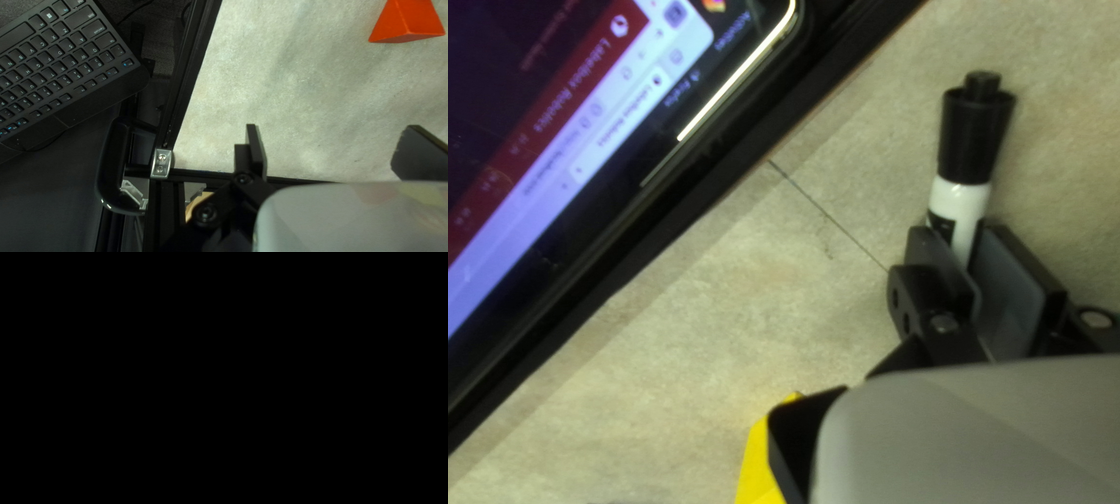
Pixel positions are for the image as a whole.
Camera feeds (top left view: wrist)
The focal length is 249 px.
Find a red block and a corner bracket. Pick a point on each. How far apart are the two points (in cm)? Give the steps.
Red block: at (406, 20), depth ≈ 20.2 cm
Corner bracket: at (161, 162), depth ≈ 28.3 cm
Gap in the image plane ≈ 25.3 cm
Depth gap = 28.3 - 20.2 = 8.1 cm
Straight-line distance = √(gap in the image plane² + depth gap²) = √(25.3² + 8.1²) = 26.6 cm
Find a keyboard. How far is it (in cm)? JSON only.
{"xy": [61, 69], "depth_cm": 36.0}
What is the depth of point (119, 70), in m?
0.375
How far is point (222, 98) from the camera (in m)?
0.252
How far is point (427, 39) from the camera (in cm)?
25.3
